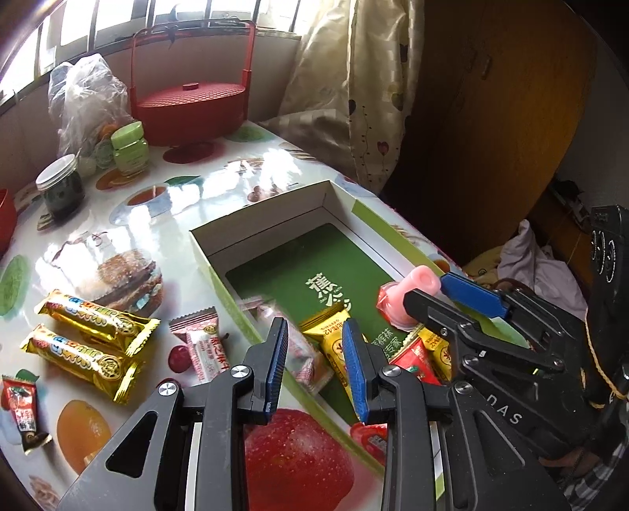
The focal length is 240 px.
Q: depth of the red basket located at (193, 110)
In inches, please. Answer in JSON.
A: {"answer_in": 11.1}
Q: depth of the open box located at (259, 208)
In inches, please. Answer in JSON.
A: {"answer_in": 7.7}
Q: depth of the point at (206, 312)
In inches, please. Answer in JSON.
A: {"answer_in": 6.0}
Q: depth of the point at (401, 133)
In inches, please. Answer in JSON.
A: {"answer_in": 22.6}
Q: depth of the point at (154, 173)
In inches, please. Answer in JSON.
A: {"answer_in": 10.1}
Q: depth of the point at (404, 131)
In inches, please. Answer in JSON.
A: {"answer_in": 22.9}
